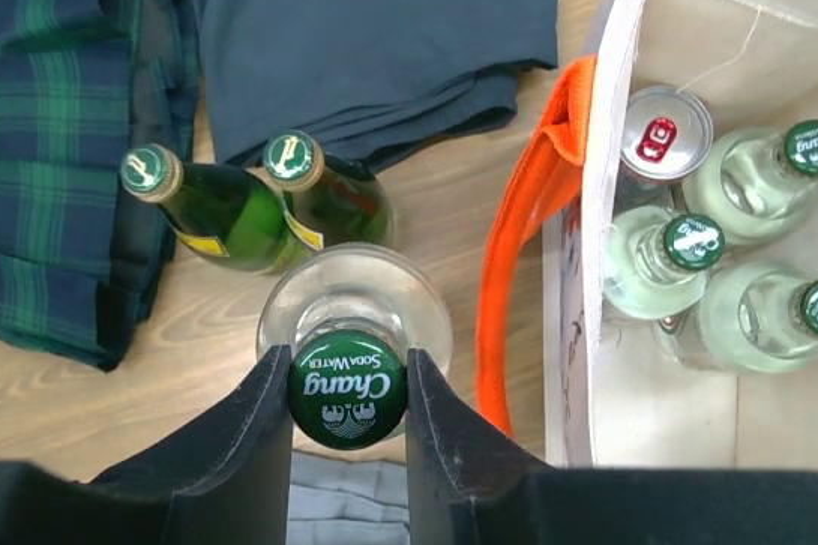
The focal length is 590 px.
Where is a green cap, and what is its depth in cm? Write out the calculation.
Pixel: (815, 144)
Edge pixels: (815, 120), (815, 176)
Size in the image = 176 − 120 = 56 px
True size ≈ 2.6 cm
Depth = focal length × true size / size in the image = 590 × 2.6 / 56 = 27.4 cm
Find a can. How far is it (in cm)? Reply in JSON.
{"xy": [668, 123], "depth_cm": 31.1}
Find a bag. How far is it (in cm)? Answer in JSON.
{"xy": [725, 11], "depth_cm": 22.6}
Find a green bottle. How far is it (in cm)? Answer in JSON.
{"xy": [335, 201], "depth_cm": 32.9}
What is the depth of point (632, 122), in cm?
31.4
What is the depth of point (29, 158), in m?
0.46
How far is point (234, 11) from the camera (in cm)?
47.2
